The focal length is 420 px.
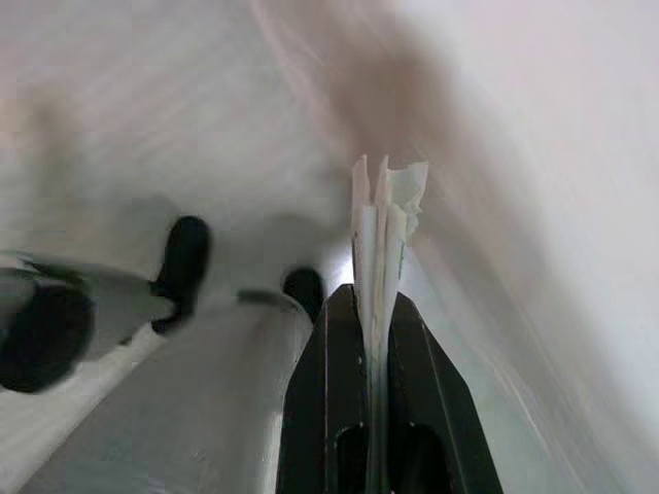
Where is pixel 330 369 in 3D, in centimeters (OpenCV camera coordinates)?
(0.0, 2.1, 6.9)

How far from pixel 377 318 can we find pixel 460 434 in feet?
0.077

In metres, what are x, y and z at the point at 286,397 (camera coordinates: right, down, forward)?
(-0.007, 0.025, 0.067)

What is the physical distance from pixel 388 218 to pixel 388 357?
0.085 ft

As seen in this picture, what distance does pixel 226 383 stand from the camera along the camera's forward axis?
0.156 metres

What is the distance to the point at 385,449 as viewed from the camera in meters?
0.070

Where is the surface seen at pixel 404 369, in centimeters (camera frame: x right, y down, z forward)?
(1.2, 2.1, 6.9)

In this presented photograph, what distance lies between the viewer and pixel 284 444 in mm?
61

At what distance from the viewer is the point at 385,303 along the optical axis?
78mm

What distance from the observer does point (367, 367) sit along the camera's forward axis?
72mm

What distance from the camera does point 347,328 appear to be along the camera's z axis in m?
0.077

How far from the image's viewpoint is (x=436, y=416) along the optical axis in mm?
63

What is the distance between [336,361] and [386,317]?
0.013 meters

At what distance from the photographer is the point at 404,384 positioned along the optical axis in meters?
0.067

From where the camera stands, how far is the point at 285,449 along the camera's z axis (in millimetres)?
60
